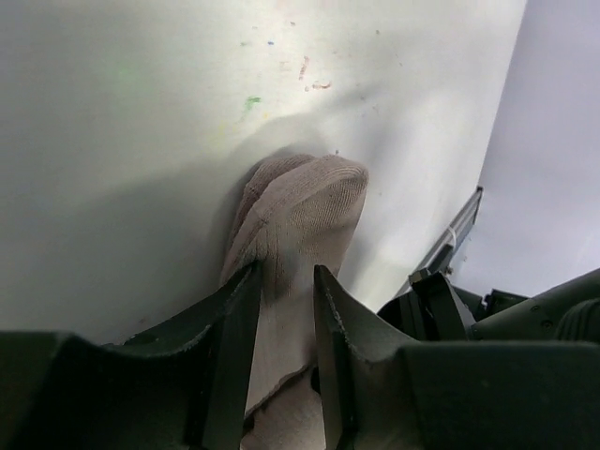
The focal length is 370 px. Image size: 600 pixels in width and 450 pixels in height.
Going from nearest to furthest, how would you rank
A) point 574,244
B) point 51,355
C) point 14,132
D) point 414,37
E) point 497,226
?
point 51,355
point 14,132
point 414,37
point 574,244
point 497,226

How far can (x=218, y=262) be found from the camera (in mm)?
135

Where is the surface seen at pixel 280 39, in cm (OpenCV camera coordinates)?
(-0.6, -6.5, 12.6)

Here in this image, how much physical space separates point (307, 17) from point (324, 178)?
5.9 centimetres

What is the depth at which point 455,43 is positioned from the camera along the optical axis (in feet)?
0.921

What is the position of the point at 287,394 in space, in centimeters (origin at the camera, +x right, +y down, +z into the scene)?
(-0.6, 8.8, 19.3)

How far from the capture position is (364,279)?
0.276 m

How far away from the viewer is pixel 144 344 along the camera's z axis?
2.68 inches

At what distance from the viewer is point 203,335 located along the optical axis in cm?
7.6

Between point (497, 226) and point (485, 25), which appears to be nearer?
point (485, 25)

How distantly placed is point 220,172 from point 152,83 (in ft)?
0.119

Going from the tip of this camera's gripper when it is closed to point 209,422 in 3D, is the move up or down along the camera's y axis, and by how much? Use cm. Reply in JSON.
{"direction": "down", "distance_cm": 2.0}

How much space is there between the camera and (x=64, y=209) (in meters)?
0.085

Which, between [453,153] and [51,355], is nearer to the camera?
[51,355]

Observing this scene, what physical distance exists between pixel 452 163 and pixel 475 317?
0.169 meters

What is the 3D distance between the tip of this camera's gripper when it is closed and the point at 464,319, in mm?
80

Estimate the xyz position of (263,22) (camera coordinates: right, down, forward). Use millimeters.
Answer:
(-11, -66, 117)

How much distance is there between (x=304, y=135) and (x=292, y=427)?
0.143 m

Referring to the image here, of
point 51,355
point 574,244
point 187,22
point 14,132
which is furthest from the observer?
point 574,244

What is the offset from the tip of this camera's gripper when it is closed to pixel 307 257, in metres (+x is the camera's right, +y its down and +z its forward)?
(0.010, -0.005, 0.012)

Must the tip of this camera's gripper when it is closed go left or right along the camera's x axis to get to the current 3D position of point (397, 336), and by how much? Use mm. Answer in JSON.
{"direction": "right", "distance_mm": 27}

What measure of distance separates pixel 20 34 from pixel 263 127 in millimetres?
76

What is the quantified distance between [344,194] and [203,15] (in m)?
0.084

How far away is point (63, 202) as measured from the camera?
8.4cm

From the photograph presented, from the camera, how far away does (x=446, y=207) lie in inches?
17.46

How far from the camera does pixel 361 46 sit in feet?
0.559

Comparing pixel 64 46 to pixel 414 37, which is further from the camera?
pixel 414 37
